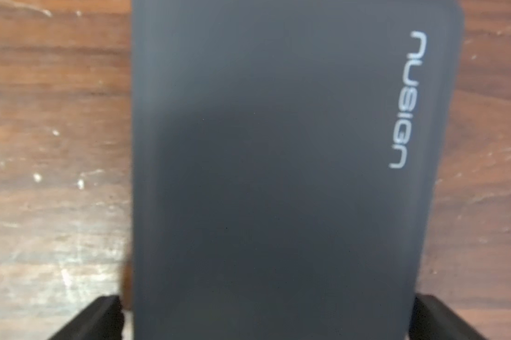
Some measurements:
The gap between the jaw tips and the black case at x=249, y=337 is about 20 mm.
